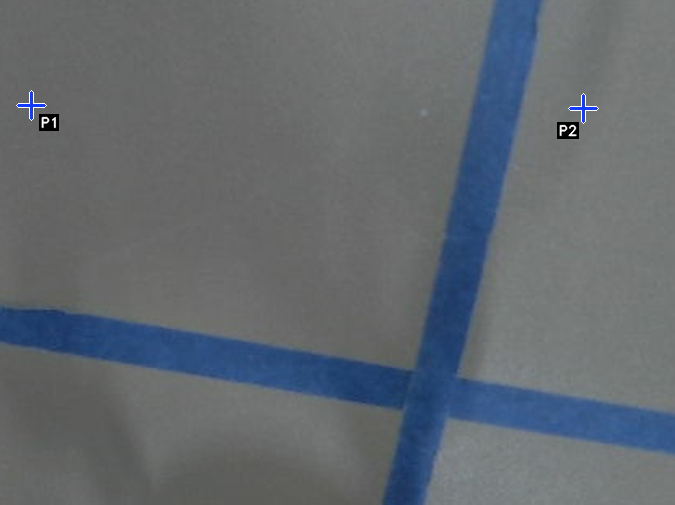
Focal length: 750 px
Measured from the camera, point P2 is 16 cm away.
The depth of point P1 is 15 cm.
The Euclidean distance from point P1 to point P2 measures 11 cm.
